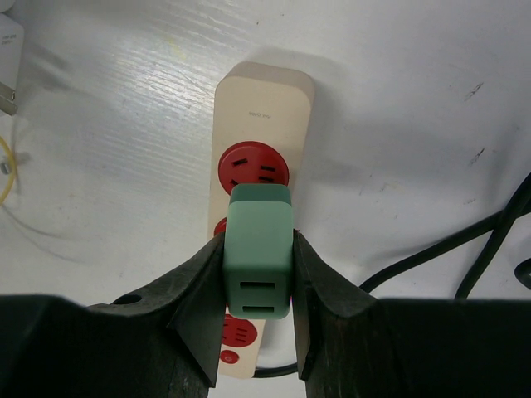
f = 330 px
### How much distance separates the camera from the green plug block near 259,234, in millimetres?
Its depth is about 124 millimetres.

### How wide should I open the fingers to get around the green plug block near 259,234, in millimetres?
Roughly 25 millimetres.

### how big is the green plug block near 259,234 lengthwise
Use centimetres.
close to 5.5 centimetres

